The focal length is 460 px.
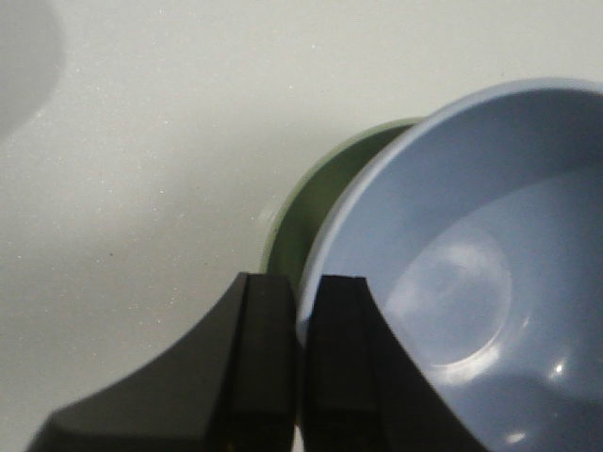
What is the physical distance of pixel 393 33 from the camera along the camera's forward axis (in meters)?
0.24

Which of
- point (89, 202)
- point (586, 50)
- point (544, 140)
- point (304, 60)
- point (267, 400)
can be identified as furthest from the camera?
point (586, 50)

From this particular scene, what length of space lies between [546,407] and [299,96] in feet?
0.54

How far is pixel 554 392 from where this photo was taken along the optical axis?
0.16 metres

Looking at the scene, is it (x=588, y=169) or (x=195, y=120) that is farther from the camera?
(x=195, y=120)

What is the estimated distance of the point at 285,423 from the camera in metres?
0.07

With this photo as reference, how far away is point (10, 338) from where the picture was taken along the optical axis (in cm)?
20.0

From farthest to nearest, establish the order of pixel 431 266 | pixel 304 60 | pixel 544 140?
pixel 304 60 > pixel 431 266 > pixel 544 140

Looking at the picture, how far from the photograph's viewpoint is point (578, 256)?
158mm

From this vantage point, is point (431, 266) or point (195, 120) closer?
point (431, 266)

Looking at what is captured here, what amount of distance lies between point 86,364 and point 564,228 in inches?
7.84

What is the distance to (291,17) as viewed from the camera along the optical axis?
9.08 inches

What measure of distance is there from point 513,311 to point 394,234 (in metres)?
0.06

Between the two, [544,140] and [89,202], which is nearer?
[544,140]

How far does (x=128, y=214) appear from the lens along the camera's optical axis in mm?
212

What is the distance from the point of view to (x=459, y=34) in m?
0.24

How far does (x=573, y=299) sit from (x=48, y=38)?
241 mm

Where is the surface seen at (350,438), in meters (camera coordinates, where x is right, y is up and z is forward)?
(0.008, -0.037, 0.073)

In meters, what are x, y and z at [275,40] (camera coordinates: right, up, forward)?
(-0.013, 0.081, 0.229)

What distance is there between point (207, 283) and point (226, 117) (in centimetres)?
8.0

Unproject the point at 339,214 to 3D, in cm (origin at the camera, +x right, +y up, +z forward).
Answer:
(1.0, -0.2, 12.2)

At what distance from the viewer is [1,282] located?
0.660 ft

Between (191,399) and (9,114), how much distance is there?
193 millimetres
